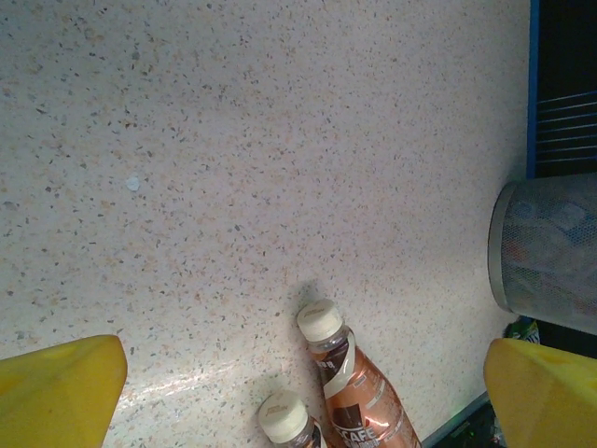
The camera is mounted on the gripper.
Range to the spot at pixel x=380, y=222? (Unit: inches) 13.8 inches.
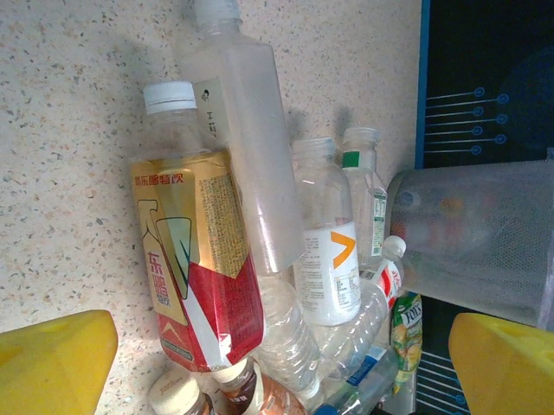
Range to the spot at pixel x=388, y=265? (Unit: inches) 17.1 inches.
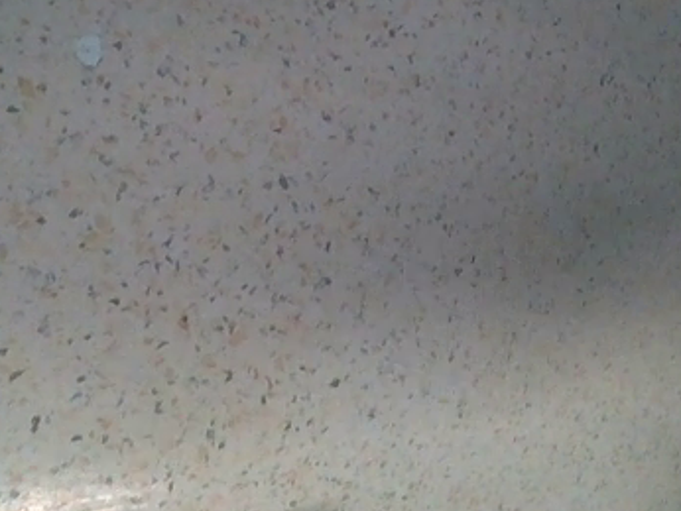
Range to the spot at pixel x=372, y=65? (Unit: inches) 9.9 inches.
